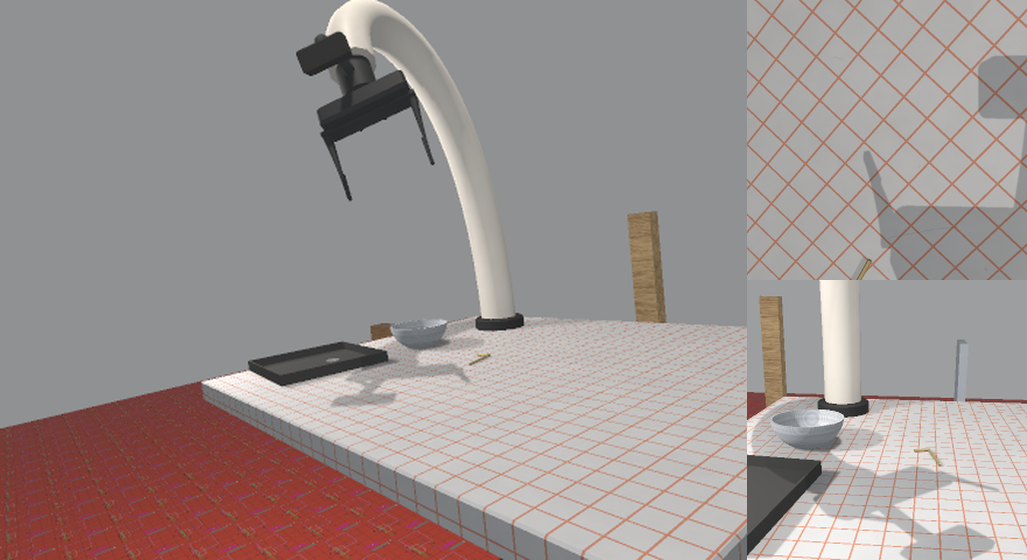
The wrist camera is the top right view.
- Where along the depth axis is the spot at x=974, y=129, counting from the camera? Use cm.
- 37.0 cm
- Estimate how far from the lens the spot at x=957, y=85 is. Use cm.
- 36.8 cm
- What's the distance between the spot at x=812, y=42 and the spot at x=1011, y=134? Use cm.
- 16.0 cm
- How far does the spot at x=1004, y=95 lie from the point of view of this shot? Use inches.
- 14.2 in
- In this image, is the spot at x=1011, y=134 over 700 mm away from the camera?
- no
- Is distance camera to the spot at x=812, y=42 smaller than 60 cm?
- yes
